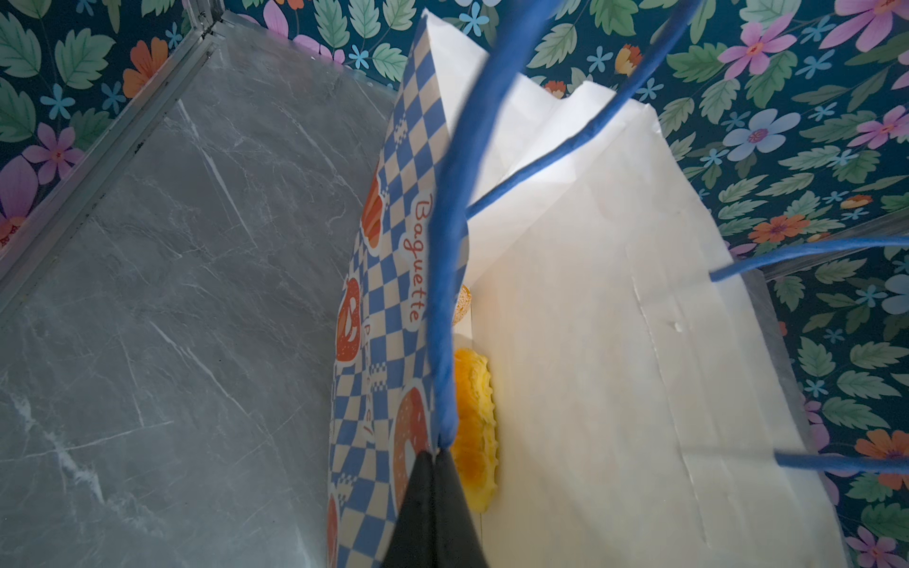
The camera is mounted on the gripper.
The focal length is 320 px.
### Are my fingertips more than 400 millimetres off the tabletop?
no

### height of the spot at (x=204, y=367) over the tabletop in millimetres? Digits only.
0

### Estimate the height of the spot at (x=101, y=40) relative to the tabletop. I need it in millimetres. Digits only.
22

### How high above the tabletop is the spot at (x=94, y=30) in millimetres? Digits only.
32

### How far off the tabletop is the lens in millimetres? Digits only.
360

